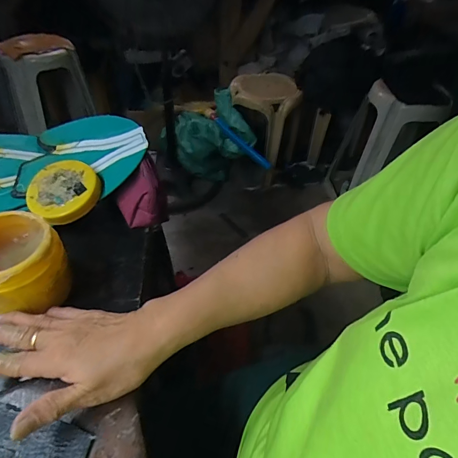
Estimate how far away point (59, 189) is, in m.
0.460
